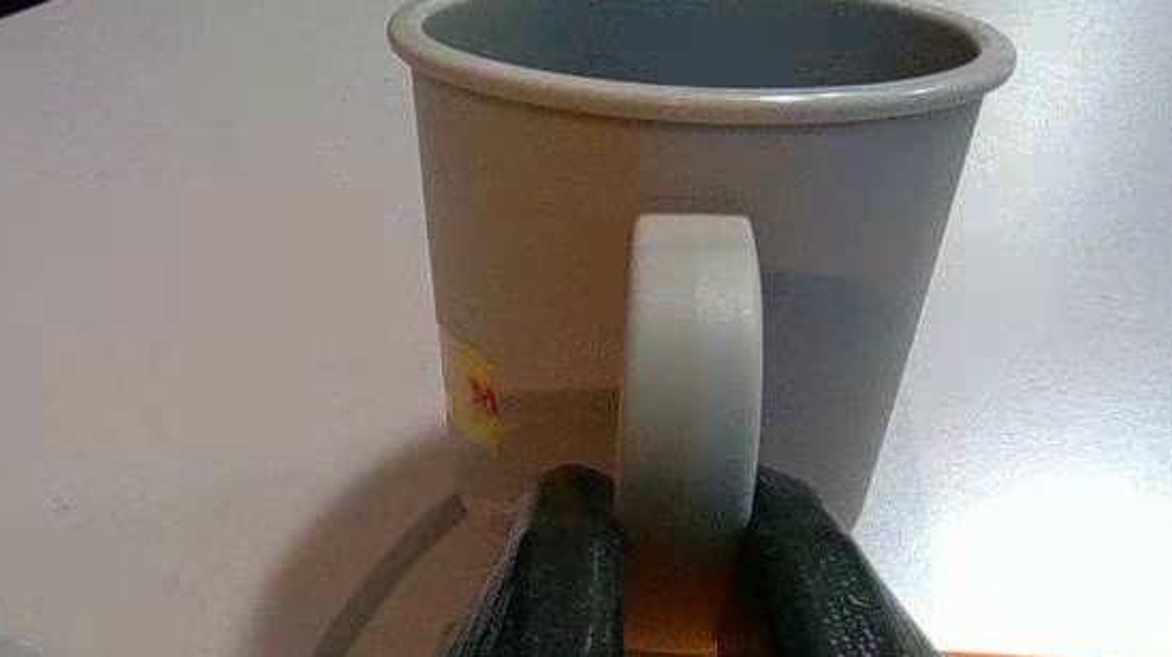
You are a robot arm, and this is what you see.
**Question:** Hey, how would you shift the handle at column 697, row 353 so it ends up where the mug at column 662, row 161 is? Use the camera's left/right, up/down and forward/back. I need it in cm.
**Answer:** left 0.2 cm; up 2.2 cm; forward 1.6 cm

**Question:** Quick one: the handle narrower than 2.3 cm? Reply YES or NO.
**Answer:** YES

